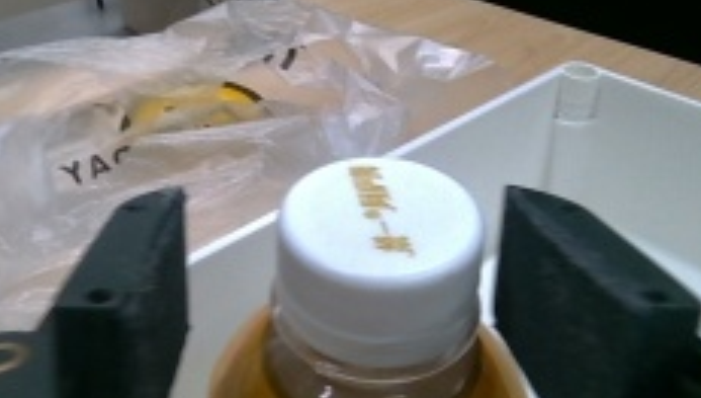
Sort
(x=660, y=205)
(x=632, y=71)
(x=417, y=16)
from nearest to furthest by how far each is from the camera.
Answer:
(x=660, y=205)
(x=632, y=71)
(x=417, y=16)

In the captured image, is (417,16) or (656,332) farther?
(417,16)

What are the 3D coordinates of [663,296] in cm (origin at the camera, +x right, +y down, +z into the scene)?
(3.3, 1.1, 7.5)

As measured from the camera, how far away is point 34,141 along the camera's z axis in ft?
1.042

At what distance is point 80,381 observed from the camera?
70 mm

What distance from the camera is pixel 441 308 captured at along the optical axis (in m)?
0.075

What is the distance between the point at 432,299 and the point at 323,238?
1.4cm

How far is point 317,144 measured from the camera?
0.815 feet

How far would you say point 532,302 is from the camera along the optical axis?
9.3 cm

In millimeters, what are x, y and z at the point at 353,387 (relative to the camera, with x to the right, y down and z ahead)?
(0, 23, 80)

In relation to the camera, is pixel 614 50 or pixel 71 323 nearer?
pixel 71 323

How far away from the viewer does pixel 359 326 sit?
0.074 metres

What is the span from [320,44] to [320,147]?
157mm

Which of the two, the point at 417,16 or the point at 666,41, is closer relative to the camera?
the point at 417,16

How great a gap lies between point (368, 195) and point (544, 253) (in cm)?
2.5

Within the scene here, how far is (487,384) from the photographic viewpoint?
0.298 feet

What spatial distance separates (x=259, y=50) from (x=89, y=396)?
1.108 ft

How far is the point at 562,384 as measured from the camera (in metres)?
0.087

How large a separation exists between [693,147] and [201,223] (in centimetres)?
22.8

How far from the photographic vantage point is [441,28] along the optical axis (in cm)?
59.3

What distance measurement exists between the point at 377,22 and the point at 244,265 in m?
0.421

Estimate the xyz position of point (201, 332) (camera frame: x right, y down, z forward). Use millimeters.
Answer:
(-52, 47, 225)

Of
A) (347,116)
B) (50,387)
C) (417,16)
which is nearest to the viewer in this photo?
(50,387)
